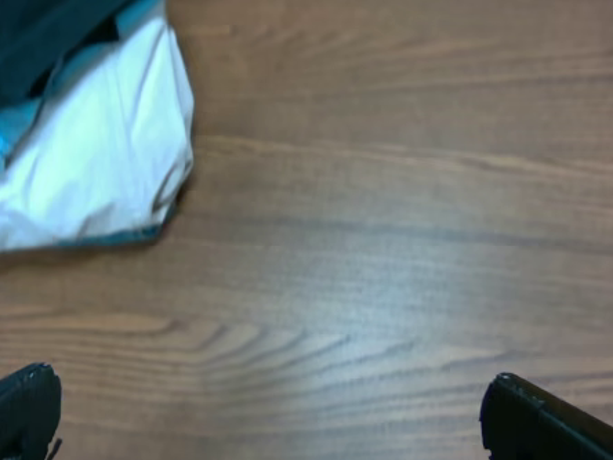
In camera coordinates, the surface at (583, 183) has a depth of thirty-nine centimetres.
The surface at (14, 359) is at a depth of thirty-two centimetres.
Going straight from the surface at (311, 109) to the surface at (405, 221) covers thirteen centimetres.
